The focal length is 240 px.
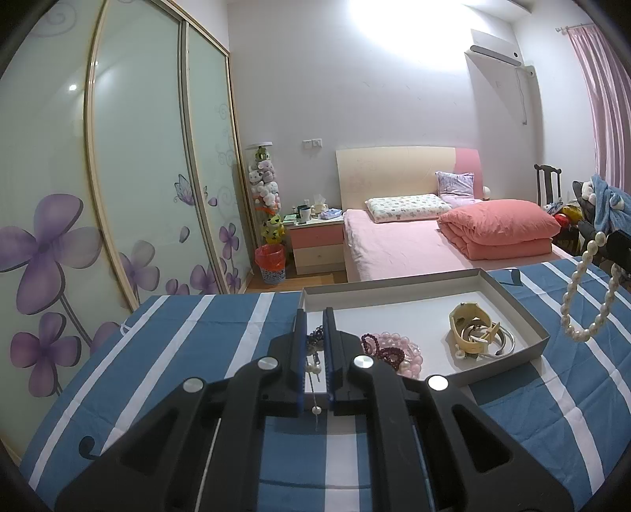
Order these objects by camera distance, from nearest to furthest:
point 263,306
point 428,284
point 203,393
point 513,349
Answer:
1. point 203,393
2. point 513,349
3. point 428,284
4. point 263,306

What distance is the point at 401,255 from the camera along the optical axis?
1.234 metres

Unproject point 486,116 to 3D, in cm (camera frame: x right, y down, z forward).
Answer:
(179.7, -146.9, 173.1)

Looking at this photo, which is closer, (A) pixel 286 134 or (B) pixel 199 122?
(B) pixel 199 122

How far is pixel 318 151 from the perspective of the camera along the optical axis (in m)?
2.028

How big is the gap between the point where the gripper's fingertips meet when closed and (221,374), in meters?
0.216

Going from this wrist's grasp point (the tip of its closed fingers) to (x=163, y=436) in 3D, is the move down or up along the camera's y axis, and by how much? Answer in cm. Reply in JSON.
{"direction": "down", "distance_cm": 1.7}

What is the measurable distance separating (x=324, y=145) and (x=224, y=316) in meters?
1.966

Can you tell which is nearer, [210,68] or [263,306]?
[263,306]

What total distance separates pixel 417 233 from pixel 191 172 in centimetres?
148.2

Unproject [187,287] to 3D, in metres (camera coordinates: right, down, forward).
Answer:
(-0.705, 0.168, 1.208)

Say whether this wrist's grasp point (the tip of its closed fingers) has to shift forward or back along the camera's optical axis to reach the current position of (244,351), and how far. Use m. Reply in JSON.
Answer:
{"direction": "forward", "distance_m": 0.178}

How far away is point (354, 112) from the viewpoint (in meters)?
1.875

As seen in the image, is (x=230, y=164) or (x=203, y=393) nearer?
(x=203, y=393)

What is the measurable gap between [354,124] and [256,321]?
6.750ft

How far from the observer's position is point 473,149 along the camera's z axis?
187.5cm

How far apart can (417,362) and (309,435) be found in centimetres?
14.2

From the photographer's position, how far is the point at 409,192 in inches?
80.18

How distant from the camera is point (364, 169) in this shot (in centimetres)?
201.1

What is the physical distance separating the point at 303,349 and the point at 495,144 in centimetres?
286.5

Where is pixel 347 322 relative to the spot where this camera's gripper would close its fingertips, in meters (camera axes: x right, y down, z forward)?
(0.047, 0.061, 0.213)

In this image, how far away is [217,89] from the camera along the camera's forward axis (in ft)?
5.095

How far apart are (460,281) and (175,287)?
121.0 cm

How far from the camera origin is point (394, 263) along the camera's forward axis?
1157mm

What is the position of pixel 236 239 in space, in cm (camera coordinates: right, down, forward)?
(-64.5, -14.7, 192.1)

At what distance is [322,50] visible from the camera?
64.54 inches

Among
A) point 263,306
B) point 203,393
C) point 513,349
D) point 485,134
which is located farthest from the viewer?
point 485,134
